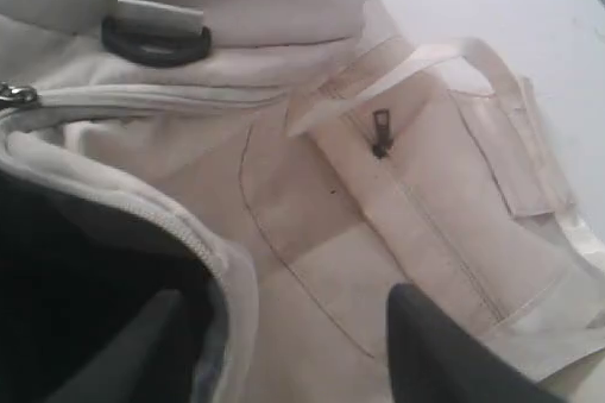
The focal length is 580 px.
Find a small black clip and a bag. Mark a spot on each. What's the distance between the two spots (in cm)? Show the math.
Small black clip: at (383, 134), depth ≈ 42.5 cm
Bag: at (199, 101), depth ≈ 27.3 cm
Difference in the image plane ≈ 11.3 cm
Depth difference = 42.5 - 27.3 = 15.2 cm
Straight-line distance = √(difference in the image plane² + depth difference²) = √(11.3² + 15.2²) = 18.9 cm
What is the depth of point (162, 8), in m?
0.261
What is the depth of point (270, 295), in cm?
37.7
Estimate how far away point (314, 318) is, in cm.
37.7
